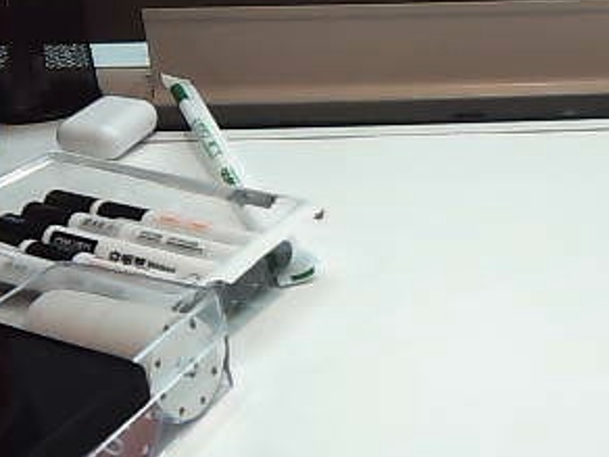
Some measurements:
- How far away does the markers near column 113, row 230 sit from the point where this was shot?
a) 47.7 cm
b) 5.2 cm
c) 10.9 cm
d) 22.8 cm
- a
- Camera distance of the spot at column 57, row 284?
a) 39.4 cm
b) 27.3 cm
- a
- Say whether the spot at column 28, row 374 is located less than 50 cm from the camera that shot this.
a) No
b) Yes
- b
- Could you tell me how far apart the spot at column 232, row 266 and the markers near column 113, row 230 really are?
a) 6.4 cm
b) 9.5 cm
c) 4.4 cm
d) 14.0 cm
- b
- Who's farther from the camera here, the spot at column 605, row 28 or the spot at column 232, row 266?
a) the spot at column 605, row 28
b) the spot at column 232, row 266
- a
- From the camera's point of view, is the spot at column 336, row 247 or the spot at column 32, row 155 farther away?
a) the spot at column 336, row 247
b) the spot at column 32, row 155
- b
